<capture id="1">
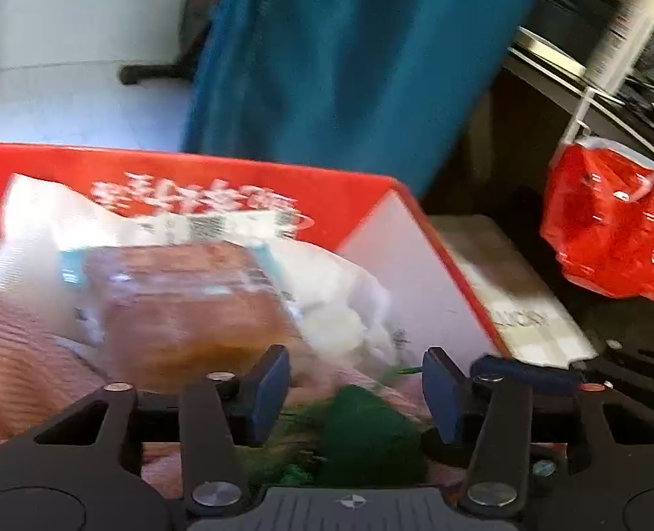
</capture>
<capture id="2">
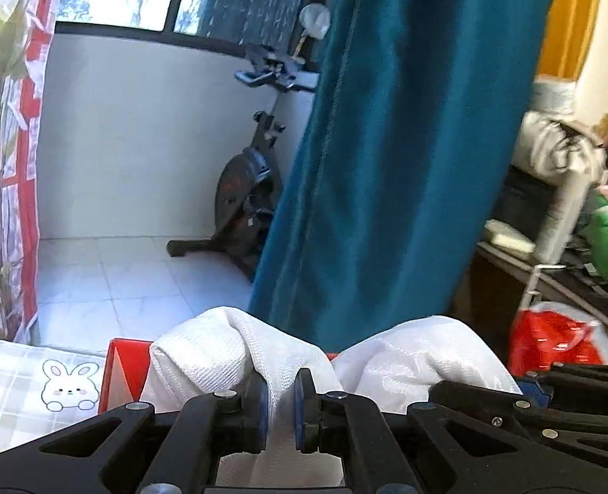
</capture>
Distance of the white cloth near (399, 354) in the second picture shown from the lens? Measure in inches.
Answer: Maybe 6.5 inches.
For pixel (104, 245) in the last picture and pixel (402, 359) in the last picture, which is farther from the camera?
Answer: Pixel (104, 245) in the last picture is deeper.
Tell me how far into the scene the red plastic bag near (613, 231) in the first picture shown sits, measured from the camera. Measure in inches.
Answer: I'd estimate 14.4 inches.
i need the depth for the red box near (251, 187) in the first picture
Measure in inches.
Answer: The camera is 11.9 inches from the red box near (251, 187) in the first picture.
